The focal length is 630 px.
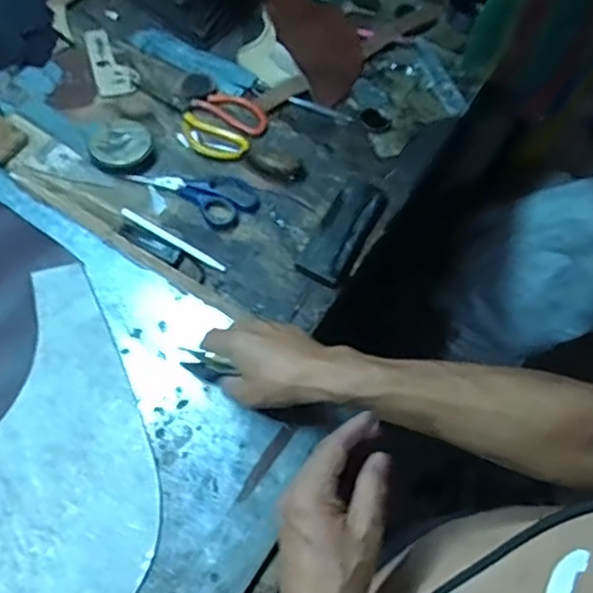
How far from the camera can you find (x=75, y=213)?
0.725m

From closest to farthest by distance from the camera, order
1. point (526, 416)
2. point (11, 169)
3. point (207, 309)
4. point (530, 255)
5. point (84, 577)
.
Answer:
point (526, 416) < point (84, 577) < point (207, 309) < point (11, 169) < point (530, 255)

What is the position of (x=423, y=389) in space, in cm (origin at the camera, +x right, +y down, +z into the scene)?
(10.1, 7.4, 49.6)

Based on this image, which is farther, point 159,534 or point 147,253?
point 147,253

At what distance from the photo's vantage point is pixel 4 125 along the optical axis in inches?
30.09

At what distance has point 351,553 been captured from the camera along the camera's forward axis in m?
0.386

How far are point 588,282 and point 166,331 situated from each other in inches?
32.04

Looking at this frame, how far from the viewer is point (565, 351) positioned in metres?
1.470

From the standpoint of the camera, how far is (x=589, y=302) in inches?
45.43

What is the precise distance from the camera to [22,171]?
0.756 metres

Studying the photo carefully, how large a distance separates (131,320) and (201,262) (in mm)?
110

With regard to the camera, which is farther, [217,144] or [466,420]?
[217,144]

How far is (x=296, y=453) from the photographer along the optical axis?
1.908 ft

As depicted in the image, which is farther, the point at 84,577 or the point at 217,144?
the point at 217,144

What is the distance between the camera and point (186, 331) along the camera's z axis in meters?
0.633

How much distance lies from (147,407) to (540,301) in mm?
852

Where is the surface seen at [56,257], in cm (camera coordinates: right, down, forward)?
(-25.8, -4.2, 67.3)

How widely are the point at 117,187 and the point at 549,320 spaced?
2.843 feet

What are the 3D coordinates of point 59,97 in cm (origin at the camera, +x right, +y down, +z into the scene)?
(-31.1, -26.1, 82.1)

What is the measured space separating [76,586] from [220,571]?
0.394ft

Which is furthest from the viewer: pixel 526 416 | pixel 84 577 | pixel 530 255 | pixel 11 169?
pixel 530 255

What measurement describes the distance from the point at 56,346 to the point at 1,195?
20.7 centimetres

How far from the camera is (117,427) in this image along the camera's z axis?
23.09 inches
